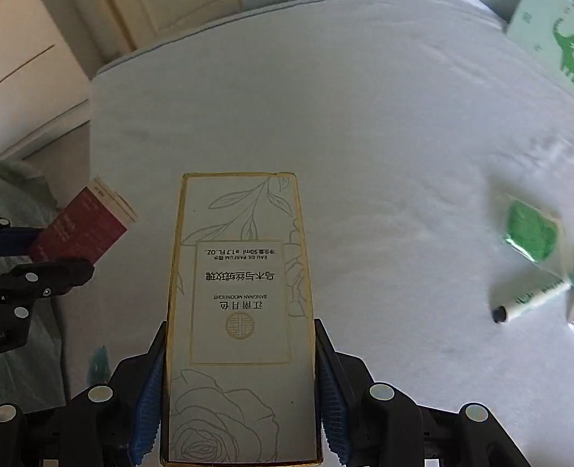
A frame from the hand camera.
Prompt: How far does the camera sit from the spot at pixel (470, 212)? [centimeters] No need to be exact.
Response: roughly 24 cm

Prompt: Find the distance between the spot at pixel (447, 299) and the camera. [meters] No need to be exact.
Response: roughly 0.21 m

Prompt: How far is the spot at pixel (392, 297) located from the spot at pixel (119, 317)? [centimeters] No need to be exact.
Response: roughly 19 cm

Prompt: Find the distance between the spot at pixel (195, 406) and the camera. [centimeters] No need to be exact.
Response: roughly 9 cm

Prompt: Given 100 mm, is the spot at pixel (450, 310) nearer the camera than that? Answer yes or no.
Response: no

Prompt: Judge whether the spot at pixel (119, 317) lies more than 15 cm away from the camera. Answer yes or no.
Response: yes

